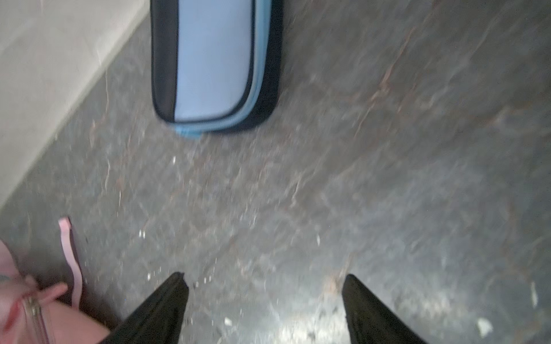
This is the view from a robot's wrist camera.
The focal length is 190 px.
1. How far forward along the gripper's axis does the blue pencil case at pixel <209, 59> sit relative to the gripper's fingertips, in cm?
approximately 11 centimeters
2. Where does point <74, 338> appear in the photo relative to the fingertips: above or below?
below
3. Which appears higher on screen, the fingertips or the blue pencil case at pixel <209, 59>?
the blue pencil case at pixel <209, 59>
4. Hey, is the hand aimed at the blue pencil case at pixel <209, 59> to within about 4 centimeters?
no
